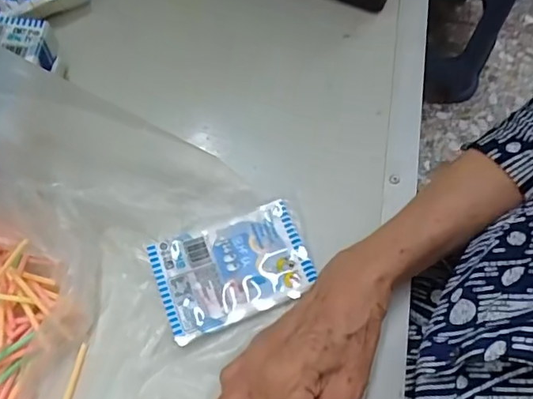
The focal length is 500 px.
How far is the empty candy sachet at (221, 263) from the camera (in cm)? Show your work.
Edges: (160, 298), (306, 246)
Actual size ≈ 11.0 cm
Size in the image = √((306 − 160)² + (298 − 246)²) = 155 px
Depth = focal length × actual size / size in the image = 500 × 11.0 / 155 = 35.5 cm
